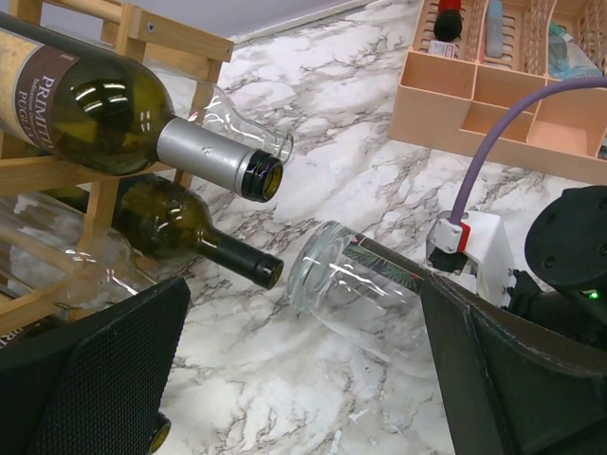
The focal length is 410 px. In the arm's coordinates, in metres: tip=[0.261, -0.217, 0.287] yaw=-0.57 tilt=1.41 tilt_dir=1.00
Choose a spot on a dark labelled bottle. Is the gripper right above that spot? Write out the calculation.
Dark labelled bottle: at (70, 95)
Spot straight below the gripper: (312, 403)
Offset right in the picture ≈ -0.132 m
Offset up in the picture ≈ 0.120 m
Picture right, in the arm's axes = (cos(yaw), sin(yaw)) = (cos(-0.57), sin(-0.57)) = (0.842, -0.540)
Picture up, in the arm's axes = (-sin(yaw), cos(yaw)) = (0.540, 0.842)
Move = offset right * picture right + offset up * picture up = -0.132 * (0.842, -0.540) + 0.120 * (0.540, 0.842) = (-0.046, 0.172) m
Target = tip + move = (0.261, -0.217) + (-0.046, 0.172) = (0.215, -0.045) m
Distance to move = sqrt((-0.046)^2 + 0.172^2) = 0.178 m
Lined up (within 0.02 m)? 0.178 >= 0.02, so no
